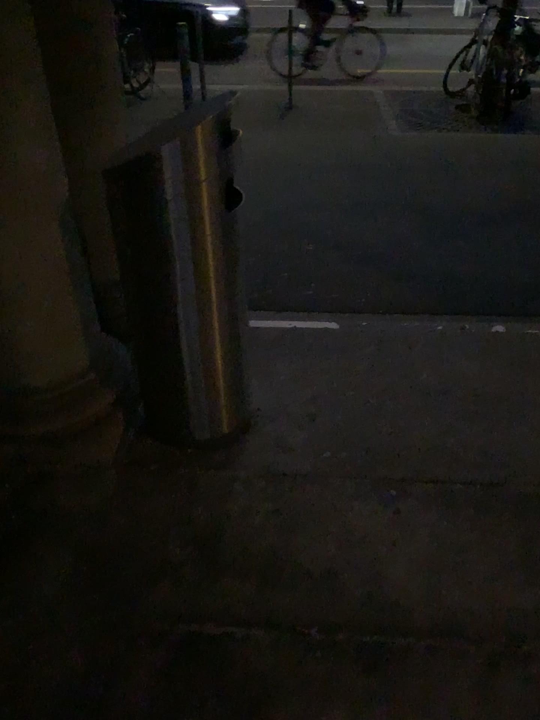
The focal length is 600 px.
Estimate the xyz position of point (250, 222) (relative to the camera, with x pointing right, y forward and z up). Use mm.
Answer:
(-123, 3959, 865)

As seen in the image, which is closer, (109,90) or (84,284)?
(84,284)

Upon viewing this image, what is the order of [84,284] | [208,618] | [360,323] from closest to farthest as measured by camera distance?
1. [208,618]
2. [84,284]
3. [360,323]

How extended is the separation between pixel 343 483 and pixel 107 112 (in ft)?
4.93

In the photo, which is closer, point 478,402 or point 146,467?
point 146,467

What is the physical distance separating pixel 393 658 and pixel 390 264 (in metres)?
2.43

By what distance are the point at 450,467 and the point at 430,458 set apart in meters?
0.07

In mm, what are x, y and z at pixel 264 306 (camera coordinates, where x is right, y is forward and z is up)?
(-23, 3031, 233)

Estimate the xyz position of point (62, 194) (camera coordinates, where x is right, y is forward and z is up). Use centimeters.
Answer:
(-57, 164, 44)

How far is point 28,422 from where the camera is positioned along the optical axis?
1.87 metres

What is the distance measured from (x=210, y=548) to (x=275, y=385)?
0.75 meters

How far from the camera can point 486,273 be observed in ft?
11.0

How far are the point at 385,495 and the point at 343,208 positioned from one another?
2809mm

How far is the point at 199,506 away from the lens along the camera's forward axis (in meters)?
1.77

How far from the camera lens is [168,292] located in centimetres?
164

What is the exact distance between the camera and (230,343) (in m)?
1.82

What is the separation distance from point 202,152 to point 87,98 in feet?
2.63

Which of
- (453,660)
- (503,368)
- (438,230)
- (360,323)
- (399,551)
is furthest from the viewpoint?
(438,230)

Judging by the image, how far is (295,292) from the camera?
3.17 metres

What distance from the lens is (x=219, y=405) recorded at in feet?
6.23

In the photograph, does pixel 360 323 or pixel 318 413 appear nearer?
pixel 318 413

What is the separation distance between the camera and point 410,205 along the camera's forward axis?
425 cm

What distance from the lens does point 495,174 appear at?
487 centimetres
